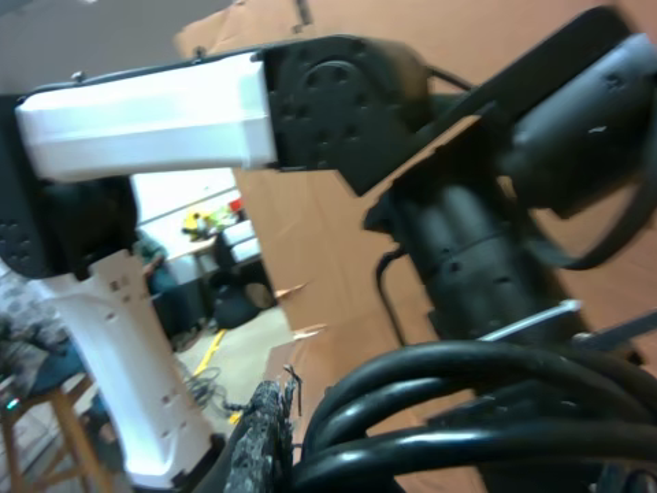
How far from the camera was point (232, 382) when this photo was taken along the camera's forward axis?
8.695 feet

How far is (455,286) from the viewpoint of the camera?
19.5 centimetres

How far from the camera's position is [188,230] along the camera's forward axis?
366.8 cm

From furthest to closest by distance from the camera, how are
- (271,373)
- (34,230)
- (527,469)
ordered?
(271,373) > (34,230) > (527,469)

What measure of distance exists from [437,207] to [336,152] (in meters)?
0.052

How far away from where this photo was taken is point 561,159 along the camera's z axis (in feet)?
0.578

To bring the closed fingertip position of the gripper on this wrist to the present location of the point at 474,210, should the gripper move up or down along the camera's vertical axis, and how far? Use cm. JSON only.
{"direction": "up", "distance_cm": 5.0}

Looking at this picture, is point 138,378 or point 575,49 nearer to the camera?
point 575,49

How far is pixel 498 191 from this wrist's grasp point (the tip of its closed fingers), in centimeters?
14.7

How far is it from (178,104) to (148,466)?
301mm

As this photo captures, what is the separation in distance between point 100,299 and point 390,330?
24.30 inches

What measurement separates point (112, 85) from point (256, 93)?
10.7cm

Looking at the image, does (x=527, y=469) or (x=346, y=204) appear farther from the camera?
(x=346, y=204)

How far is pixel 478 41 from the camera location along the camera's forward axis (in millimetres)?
862

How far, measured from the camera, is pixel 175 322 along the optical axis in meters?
3.493

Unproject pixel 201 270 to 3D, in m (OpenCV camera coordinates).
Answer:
(-1.041, 0.196, 3.623)

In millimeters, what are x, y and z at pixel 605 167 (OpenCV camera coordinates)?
(107, -31, 175)

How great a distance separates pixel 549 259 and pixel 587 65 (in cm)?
7.8

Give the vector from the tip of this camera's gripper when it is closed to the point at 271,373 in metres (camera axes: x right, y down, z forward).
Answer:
(-0.108, 0.212, 0.769)

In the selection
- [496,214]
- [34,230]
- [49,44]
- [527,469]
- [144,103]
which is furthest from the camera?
[49,44]

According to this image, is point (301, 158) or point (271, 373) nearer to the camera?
point (301, 158)

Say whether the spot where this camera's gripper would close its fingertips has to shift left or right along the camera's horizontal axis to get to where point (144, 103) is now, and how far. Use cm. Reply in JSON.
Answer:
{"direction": "left", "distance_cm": 10.0}

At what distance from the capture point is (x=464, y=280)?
19.2cm

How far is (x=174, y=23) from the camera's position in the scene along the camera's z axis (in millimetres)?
3346

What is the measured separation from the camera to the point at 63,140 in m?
0.272

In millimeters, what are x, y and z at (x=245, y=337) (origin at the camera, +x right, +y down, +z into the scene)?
(-618, 677, 3298)

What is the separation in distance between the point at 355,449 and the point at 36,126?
0.988ft
